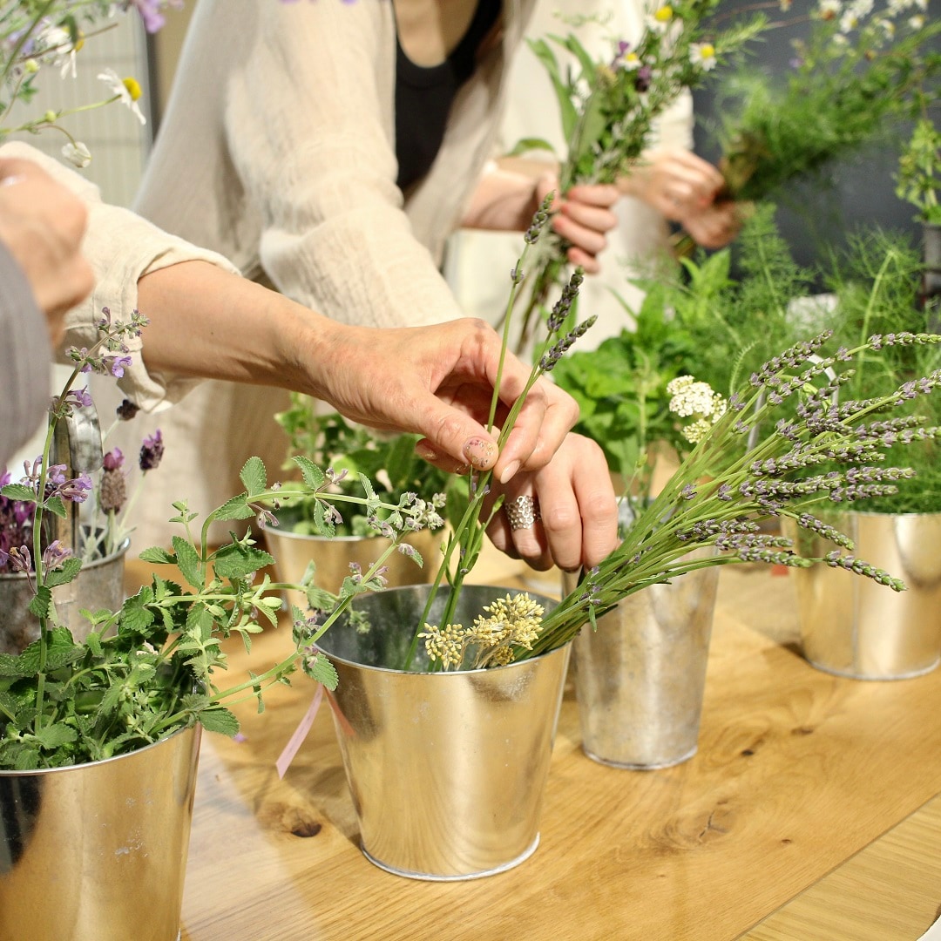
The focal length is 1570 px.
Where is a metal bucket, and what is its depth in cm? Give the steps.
Position in the image: (442, 743)
Edge pixels: (396, 588), (481, 873)
Span in pixels = √((481 - 396)² + (873 - 588)²) = 297 px
Real span ≈ 15.5 cm
Depth = focal length × real span / span in pixels = 1570 × 15.5 / 297 = 81.9 cm
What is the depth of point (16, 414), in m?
0.585
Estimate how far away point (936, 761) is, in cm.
94.9
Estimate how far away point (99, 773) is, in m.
0.712
